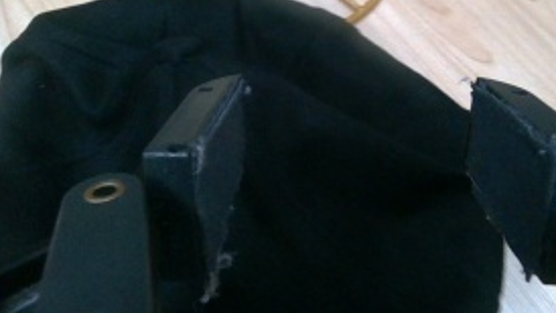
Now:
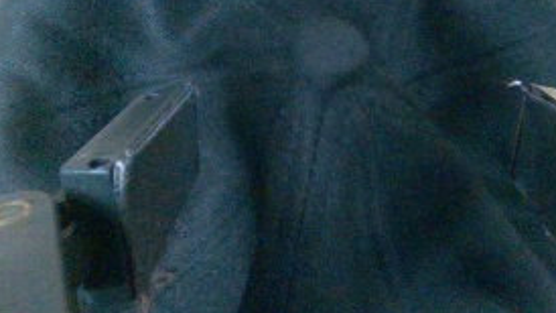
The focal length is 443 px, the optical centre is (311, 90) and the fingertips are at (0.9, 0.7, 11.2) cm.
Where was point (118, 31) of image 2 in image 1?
[59, 124]
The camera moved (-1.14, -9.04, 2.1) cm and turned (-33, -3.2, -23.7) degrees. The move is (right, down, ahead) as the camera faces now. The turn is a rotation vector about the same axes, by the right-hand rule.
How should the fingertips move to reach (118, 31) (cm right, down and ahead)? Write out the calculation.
In image 1: (59, 124)
Lens distortion: small
Corrected for the turn = (59, 124) rotated by (33, 3.2, 23.7) degrees = (110, -269)
Parallax in y = -269 - 31 = -300 px
Pixels from centre = -269 - 90 = -359 px
Depth = (focal length * move down - pixels from centre * move ahead) / parallax = (443 * (-9.04) - (-359) * 2.1) / (-300) = (-4004.72 - (-753.9)) / (-300) = -3250.82 / (-300) = 10.8 cm
Right of the camera = (x - centre x) * depth / focal length = (118 - 311) * 10.8 / 443 = -4.7 cm
Down from the camera = (y - centre y) * depth / focal length = (31 - 90) * 10.8 / 443 = -1.4 cm
Offset = (right, down, depth) - fingertips = (-4.7, -1.4, 10.8) - (0.9, 0.7, 11.2) = (-5.6, -2.1, -0.4) cm
Between the fingers? no
